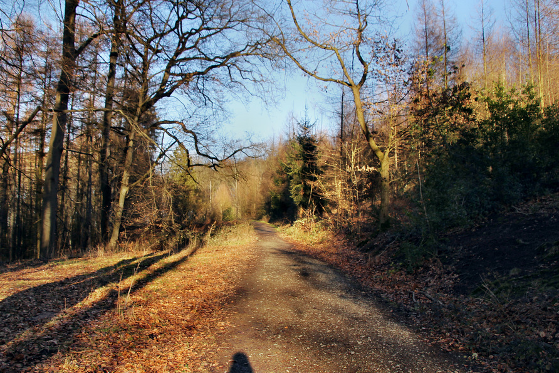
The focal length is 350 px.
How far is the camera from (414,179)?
12931 mm

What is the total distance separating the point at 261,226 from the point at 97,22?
2475cm

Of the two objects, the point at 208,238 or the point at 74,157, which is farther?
the point at 74,157

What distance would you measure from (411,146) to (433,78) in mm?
3118

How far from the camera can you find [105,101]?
14.0m

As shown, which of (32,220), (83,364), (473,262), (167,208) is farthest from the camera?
(32,220)

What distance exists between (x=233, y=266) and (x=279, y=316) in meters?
4.80

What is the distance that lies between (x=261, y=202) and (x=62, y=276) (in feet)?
122

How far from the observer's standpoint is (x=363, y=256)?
12.4 m

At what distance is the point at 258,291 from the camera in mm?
8183

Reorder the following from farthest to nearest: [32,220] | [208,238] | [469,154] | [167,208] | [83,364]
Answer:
[32,220]
[208,238]
[167,208]
[469,154]
[83,364]

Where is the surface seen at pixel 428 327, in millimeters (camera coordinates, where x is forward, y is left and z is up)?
(5763, -2453, -2319)

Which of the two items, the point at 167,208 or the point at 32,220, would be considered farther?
the point at 32,220

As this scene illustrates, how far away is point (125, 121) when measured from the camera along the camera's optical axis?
55.0 feet

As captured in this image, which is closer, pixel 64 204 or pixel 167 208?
pixel 167 208

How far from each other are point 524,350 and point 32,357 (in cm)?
600

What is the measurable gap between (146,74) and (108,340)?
38.1 feet

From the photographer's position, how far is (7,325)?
497 centimetres

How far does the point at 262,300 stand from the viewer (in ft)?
24.5

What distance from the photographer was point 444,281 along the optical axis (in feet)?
24.8

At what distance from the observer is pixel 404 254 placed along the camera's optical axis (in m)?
10.2

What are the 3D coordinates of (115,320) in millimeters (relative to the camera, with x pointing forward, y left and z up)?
(5720, 2738, -2230)

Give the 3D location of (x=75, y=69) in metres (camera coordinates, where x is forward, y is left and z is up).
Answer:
(11.07, 6.58, 3.78)
